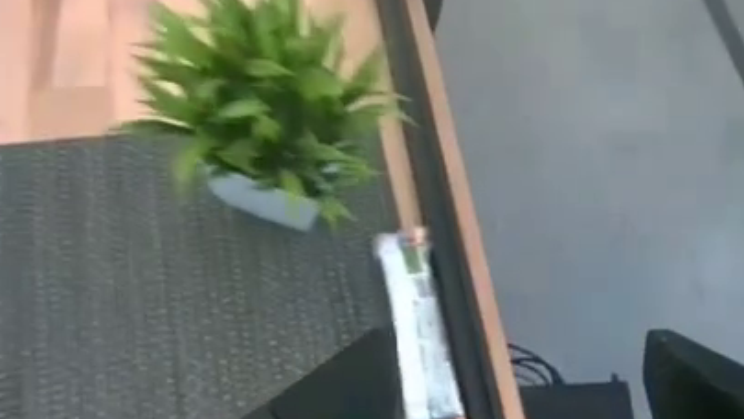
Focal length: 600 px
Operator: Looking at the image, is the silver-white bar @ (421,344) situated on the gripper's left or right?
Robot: For the silver-white bar @ (421,344), it's left.
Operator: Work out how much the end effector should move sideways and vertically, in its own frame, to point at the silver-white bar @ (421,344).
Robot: It's 3.6 cm to the left and 11.6 cm down in the gripper's frame.
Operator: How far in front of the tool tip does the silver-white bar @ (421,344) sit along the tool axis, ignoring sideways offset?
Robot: Around 23.2 cm to go.
